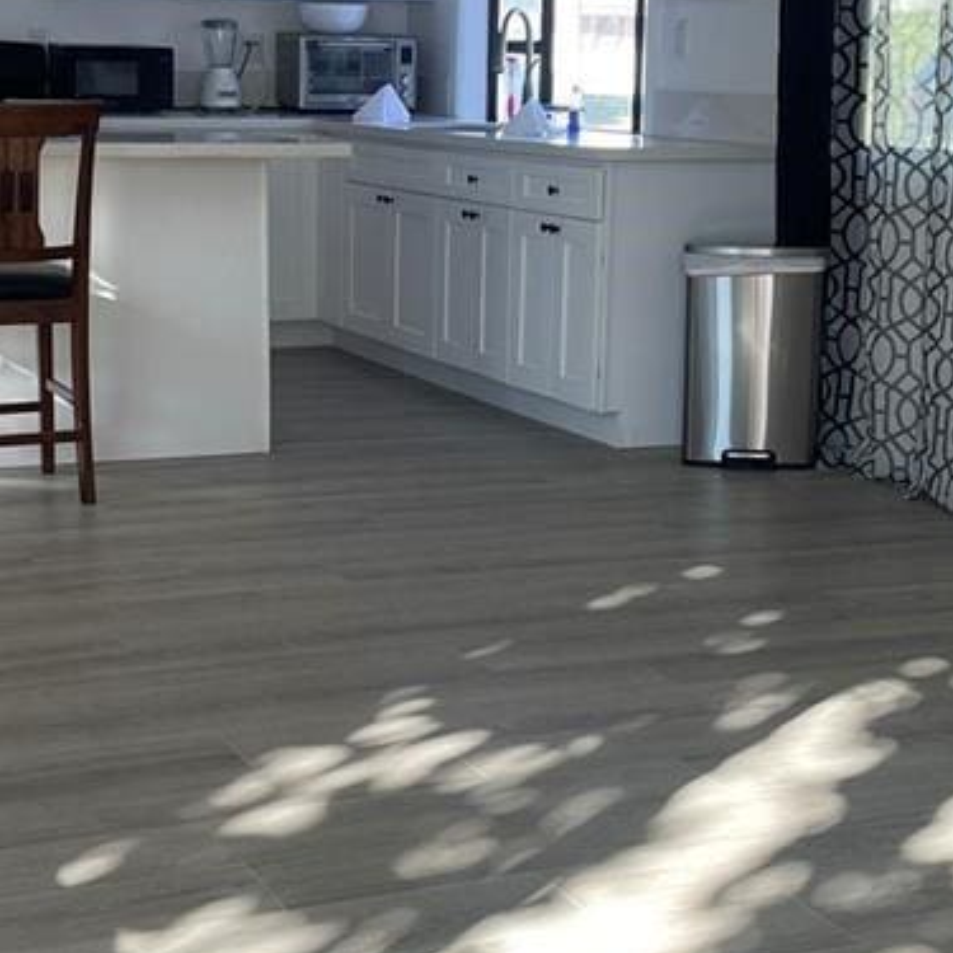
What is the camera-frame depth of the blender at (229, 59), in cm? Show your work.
Opposite edges: (227, 19), (225, 112)
Actual span across the view ~ 39.4 cm
Span in pixels = sqrt((227 - 225)**2 + (112 - 19)**2) = 93 px
Focal length ~ 2110 px
Depth = focal length * actual span / span in pixels = 2110 * 39.4 / 93 = 893.9 cm
